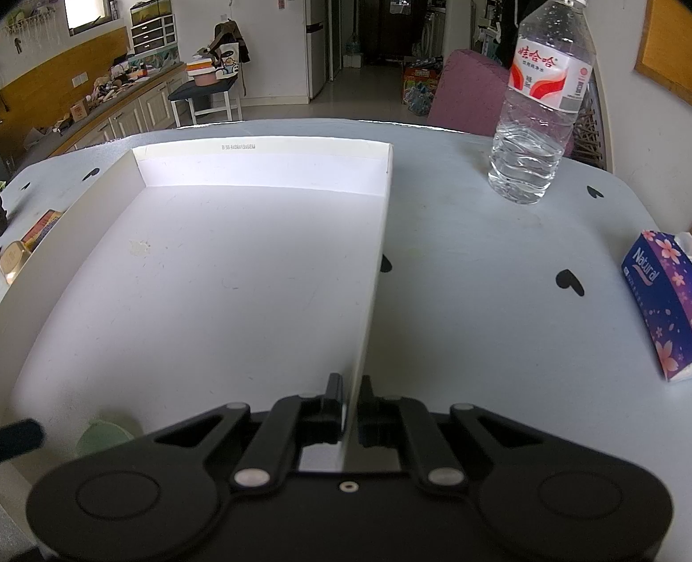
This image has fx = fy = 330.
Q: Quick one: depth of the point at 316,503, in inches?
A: 1.9
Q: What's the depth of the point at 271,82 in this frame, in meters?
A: 2.210
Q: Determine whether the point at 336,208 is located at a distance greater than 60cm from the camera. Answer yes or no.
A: No
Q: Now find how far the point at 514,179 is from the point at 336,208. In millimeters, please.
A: 161
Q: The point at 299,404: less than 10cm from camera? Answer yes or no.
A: Yes
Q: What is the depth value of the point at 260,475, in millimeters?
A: 53
